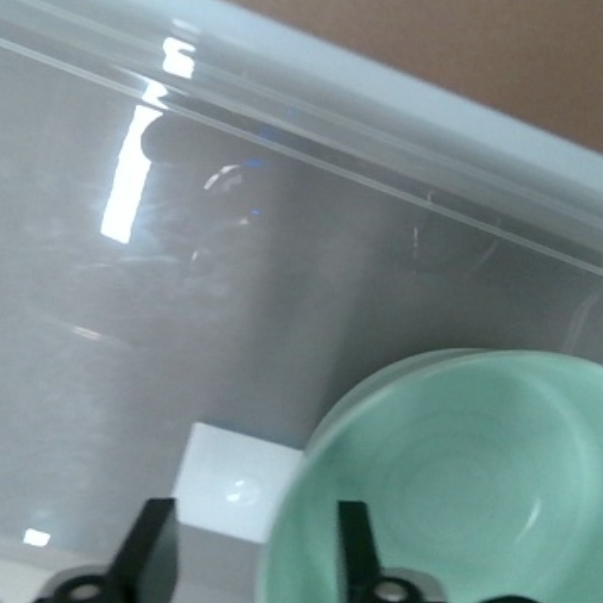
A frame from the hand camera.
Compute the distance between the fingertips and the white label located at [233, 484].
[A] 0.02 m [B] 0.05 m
[B] 0.05 m
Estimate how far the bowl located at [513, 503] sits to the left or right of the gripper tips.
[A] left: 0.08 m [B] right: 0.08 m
[B] right: 0.08 m
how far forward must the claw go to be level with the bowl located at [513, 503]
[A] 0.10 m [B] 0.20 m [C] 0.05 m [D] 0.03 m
[C] 0.05 m
